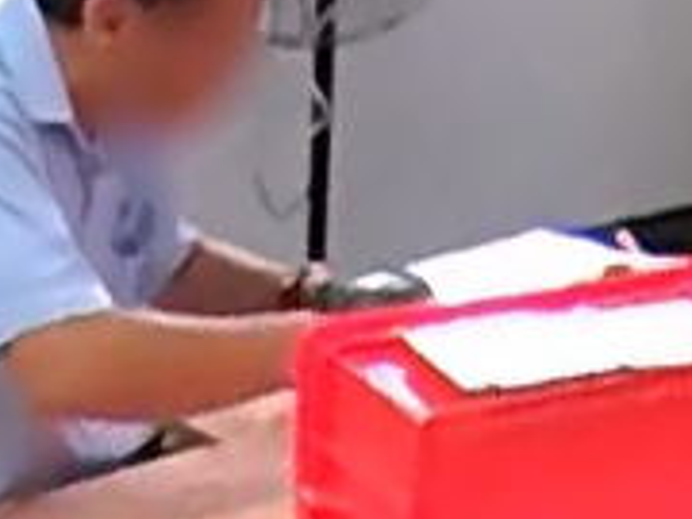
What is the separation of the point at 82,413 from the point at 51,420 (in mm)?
32

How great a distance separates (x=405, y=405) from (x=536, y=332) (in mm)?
101

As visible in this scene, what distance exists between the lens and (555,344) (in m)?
1.43

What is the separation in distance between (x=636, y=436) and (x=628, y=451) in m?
0.01

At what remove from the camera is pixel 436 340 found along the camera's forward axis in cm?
140.7

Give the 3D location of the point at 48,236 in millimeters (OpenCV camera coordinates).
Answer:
(-232, -18, 1750)

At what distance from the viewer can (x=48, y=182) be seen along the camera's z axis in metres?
1.86

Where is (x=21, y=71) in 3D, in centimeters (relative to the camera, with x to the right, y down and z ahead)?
(-26.1, -15.2, 181.2)

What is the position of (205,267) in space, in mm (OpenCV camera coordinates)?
(-142, 8, 2287)

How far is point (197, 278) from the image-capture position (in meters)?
2.30

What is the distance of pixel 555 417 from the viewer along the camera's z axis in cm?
130.3

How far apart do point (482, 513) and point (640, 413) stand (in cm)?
11.0

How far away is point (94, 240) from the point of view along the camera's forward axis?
6.599 feet

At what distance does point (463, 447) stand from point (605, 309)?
19.8 cm

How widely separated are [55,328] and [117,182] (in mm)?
199

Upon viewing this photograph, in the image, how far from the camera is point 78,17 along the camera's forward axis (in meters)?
1.84

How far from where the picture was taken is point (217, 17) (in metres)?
1.79

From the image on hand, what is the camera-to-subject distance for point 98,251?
202.1cm
